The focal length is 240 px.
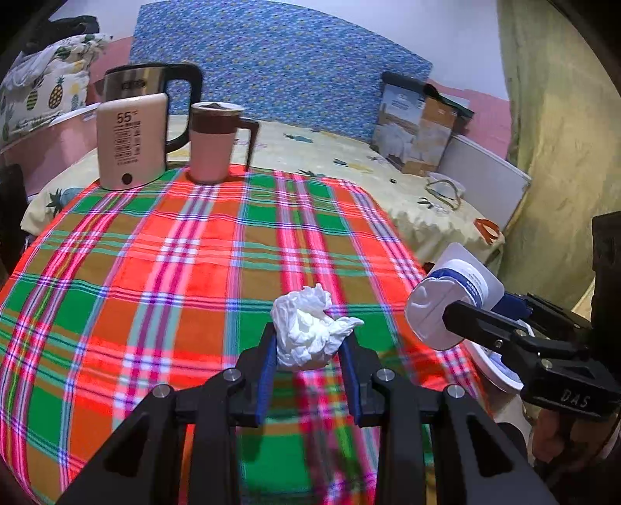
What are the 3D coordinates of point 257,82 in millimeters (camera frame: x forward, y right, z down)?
(1056, -287, -1070)

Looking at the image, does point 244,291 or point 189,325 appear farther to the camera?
point 244,291

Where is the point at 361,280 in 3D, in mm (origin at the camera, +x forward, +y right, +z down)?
(279, 65, 15)

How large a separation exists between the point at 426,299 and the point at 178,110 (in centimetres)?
154.5

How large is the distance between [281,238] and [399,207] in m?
0.55

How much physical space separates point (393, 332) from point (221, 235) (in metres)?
0.23

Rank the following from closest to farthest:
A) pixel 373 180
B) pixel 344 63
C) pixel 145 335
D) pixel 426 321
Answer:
pixel 426 321
pixel 145 335
pixel 373 180
pixel 344 63

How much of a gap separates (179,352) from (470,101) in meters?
1.85

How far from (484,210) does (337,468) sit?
4.554ft

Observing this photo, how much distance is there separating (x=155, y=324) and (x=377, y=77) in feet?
5.62

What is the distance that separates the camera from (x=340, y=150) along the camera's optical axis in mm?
1159

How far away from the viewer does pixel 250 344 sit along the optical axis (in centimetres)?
18.4

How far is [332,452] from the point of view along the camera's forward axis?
0.432 feet

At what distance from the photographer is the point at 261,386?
76mm

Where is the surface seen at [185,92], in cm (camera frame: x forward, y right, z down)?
(97.2, -70.2, -101.0)

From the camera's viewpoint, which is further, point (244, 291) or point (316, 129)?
point (316, 129)

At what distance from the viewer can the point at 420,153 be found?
1169mm

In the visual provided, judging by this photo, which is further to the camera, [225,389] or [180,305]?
[180,305]

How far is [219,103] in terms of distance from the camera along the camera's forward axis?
0.32m

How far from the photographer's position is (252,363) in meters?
0.09

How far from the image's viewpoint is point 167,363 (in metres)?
0.15

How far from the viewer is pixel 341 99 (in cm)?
123.3

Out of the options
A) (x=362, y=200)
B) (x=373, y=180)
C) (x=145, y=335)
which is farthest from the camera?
(x=373, y=180)
